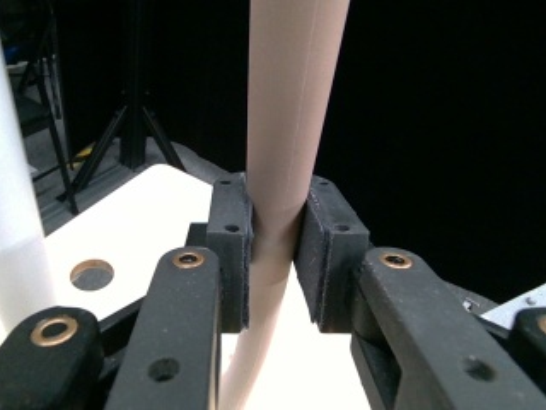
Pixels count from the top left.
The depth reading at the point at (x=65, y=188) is 1.25 meters.
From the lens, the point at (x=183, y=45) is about 1.33 meters away.
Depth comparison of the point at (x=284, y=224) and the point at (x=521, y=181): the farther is the point at (x=521, y=181).
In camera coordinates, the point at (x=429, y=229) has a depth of 1.32 meters.
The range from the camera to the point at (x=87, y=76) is 1.24 meters.
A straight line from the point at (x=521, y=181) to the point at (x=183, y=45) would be 1.18 meters long.
